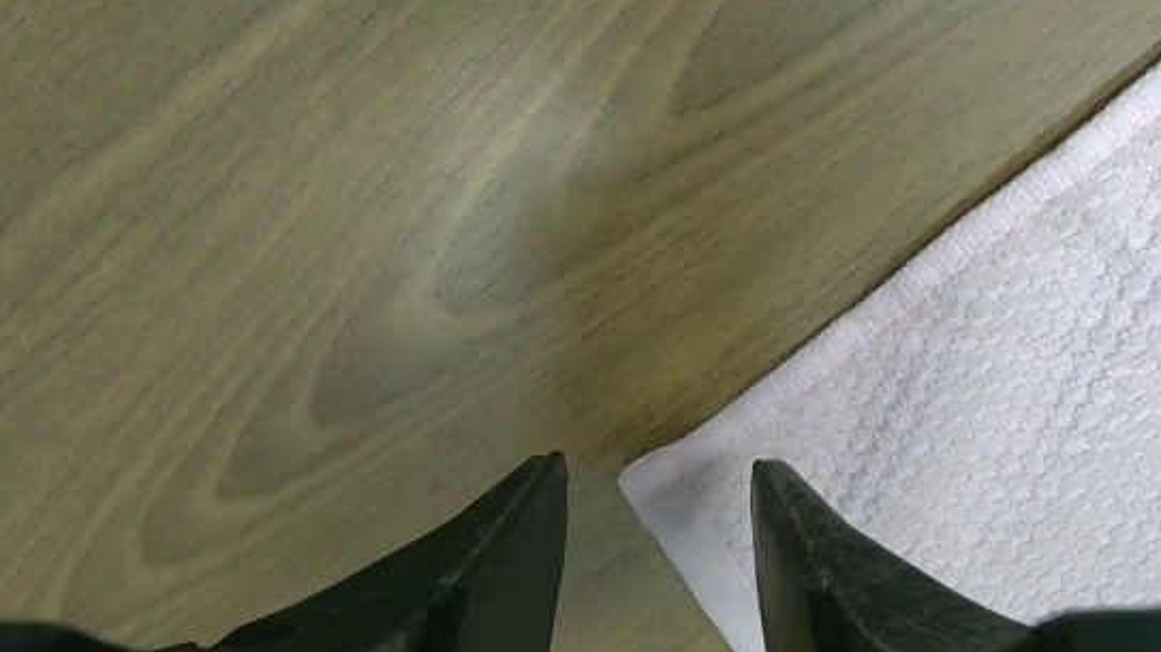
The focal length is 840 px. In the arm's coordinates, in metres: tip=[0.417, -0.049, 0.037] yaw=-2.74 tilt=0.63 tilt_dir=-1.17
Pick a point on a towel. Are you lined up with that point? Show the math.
Towel: pixel (1100, 402)
Where the gripper would land if lowered straight down: (661, 437)
Error right in the picture ≈ 0.088 m
Error up in the picture ≈ 0.006 m
Picture right, in the arm's axes = (cos(yaw), sin(yaw)) = (cos(-2.74), sin(-2.74)) = (-0.920, -0.391)
Picture up, in the arm's axes = (-sin(yaw), cos(yaw)) = (0.391, -0.920)
Move = error right × picture right + error up × picture up = 0.088 × (-0.920, -0.391) + 0.006 × (0.391, -0.920) = (-0.079, -0.040) m
Target = tip + move = (0.417, -0.049) + (-0.079, -0.040) = (0.338, -0.089) m
Distance to move = √((-0.079)² + (-0.040)²) = 0.089 m
Lined up (within 0.02 m)? 0.089 ≥ 0.02, so no
